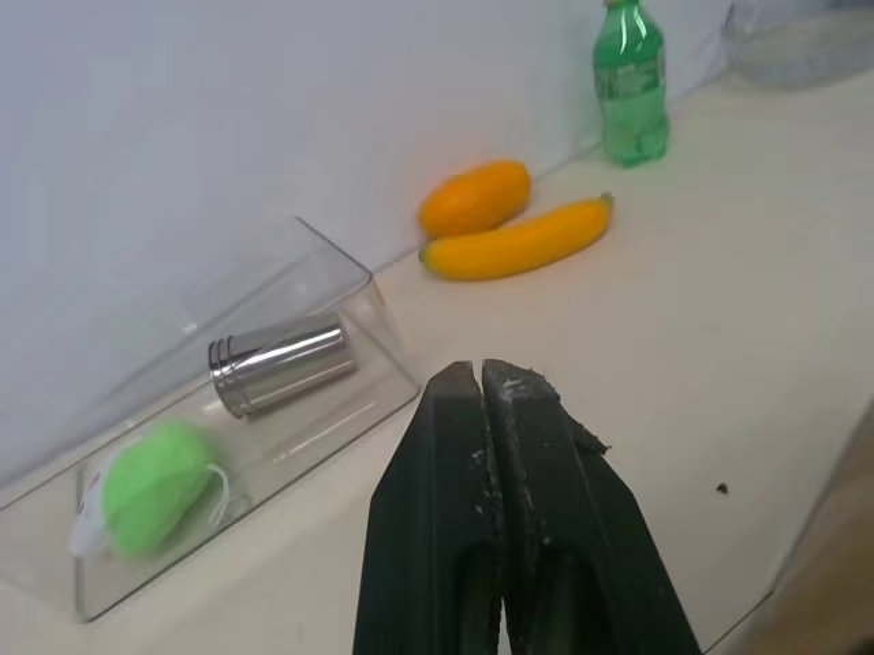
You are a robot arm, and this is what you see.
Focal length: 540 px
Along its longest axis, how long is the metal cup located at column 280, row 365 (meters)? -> Roughly 0.096 m at its longest.
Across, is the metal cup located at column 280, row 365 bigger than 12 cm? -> no
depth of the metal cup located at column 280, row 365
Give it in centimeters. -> Depth: 37.1 cm.
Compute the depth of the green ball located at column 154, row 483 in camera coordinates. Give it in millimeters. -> Close to 309 mm.
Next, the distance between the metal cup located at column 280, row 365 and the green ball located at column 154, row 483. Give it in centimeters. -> Straight line: 10.5 cm.
